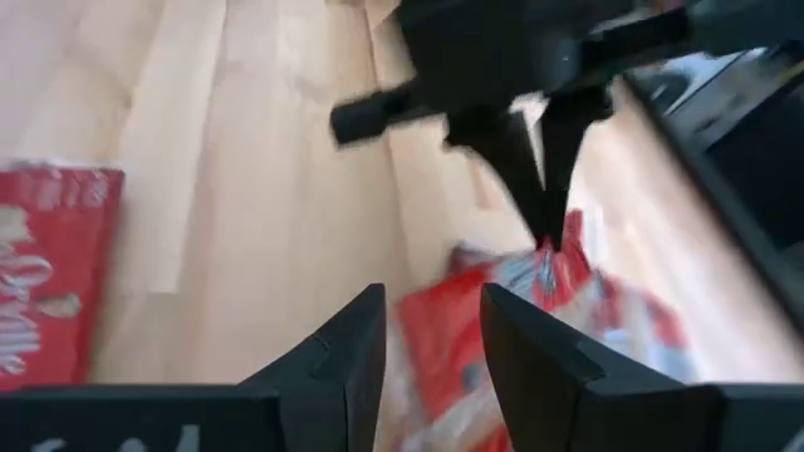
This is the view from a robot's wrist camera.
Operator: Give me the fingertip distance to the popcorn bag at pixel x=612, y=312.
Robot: 9.7 inches
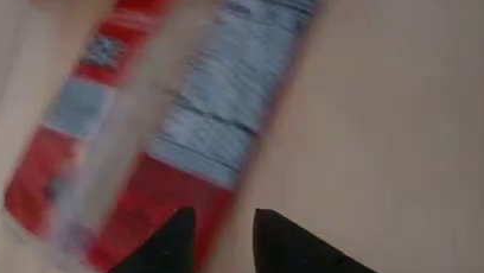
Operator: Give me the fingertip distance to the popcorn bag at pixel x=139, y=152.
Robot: 2.5 inches
